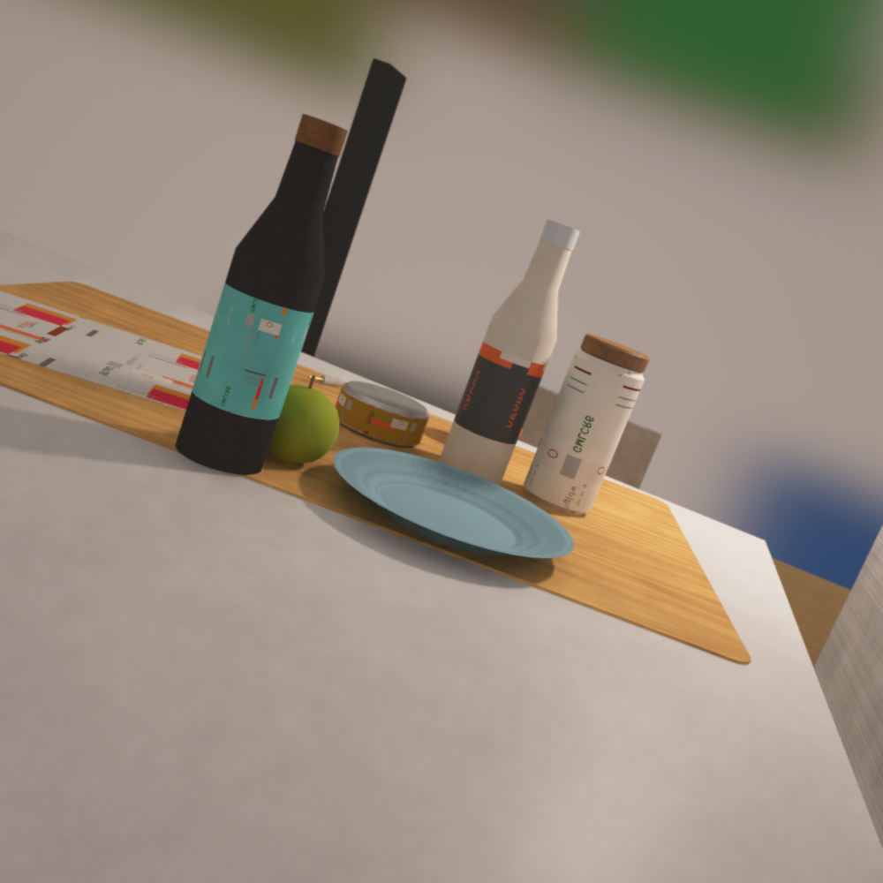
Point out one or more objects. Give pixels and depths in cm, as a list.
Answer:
- plate (452, 505): 72.4 cm

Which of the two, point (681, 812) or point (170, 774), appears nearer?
point (170, 774)

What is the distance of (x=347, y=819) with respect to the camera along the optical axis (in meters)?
0.330

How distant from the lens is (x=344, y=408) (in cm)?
85.1

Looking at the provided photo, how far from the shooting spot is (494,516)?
73.4 cm

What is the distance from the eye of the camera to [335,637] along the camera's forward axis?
18.03 inches

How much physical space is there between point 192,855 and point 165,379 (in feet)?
1.838

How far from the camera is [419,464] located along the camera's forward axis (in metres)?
0.763

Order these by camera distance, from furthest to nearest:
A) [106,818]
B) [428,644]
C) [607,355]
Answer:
1. [607,355]
2. [428,644]
3. [106,818]

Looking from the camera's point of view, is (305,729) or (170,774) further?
(305,729)

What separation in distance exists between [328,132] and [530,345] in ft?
0.934

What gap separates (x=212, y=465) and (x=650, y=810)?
1.150 ft

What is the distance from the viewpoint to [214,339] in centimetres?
61.4

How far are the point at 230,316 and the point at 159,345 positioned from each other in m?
0.329

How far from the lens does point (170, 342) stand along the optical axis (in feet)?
3.081

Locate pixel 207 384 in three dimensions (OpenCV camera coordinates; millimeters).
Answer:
(-151, -37, 616)

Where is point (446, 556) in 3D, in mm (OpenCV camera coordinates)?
(3, 76, 627)

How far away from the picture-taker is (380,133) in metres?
3.841
